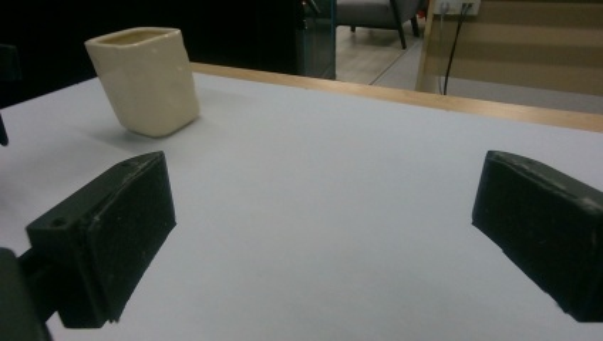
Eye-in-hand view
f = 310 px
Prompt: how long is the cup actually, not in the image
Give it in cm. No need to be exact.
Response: 14 cm.

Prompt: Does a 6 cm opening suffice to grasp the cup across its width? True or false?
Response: False.

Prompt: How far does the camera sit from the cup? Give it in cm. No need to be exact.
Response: 31 cm.

